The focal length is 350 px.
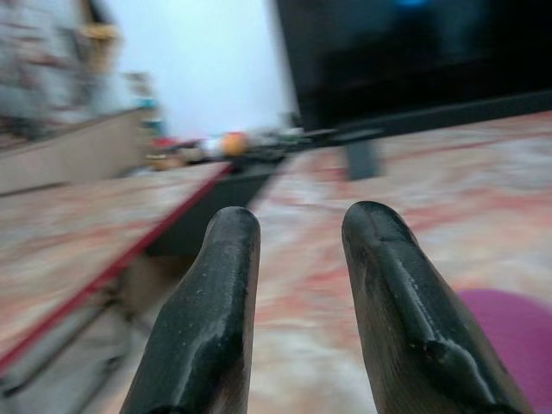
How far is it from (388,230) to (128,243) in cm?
61.7

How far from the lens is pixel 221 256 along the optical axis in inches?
2.86

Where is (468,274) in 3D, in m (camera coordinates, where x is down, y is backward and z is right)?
(0.063, -0.331, 0.183)

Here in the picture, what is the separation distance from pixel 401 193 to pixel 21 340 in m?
0.538

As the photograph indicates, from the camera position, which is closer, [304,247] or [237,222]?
[237,222]

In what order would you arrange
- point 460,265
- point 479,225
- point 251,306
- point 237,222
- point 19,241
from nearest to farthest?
point 251,306, point 237,222, point 460,265, point 479,225, point 19,241

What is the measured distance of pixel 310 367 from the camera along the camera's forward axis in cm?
28.1

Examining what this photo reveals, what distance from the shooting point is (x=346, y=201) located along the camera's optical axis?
54.3cm

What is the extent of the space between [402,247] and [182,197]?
76.6 centimetres

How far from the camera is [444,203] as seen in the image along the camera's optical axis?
465 mm

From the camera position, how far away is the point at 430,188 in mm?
514

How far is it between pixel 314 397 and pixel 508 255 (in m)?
0.238

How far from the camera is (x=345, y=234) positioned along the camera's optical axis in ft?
0.336

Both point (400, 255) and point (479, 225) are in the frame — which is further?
point (479, 225)

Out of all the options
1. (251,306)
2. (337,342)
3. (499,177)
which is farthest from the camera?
(499,177)

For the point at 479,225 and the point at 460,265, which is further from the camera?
the point at 479,225

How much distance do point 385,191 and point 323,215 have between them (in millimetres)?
107

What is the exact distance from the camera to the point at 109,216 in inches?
32.31

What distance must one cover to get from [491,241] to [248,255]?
377 mm

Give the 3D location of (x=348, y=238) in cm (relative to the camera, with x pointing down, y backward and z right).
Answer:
(0.9, -9.9, 2.0)

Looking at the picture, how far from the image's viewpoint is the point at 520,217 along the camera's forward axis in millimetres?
395

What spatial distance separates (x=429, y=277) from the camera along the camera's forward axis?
0.219ft

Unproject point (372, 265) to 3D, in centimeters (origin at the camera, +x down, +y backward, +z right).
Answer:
(1.2, -7.5, 2.0)
